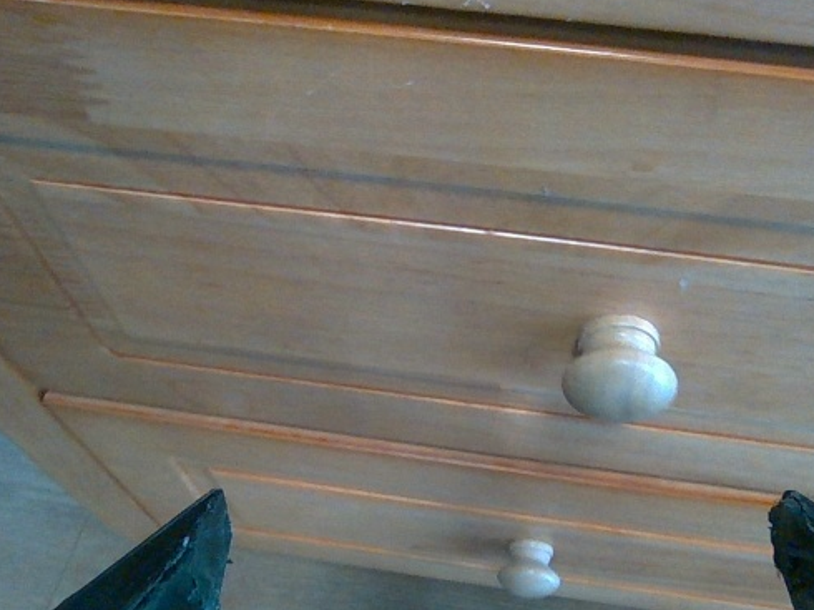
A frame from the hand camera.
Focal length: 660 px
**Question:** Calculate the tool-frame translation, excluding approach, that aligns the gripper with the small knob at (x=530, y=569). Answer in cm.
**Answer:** 3.1 cm to the right; 14.1 cm down.

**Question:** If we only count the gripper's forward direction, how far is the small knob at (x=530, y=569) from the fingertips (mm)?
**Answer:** 116 mm.

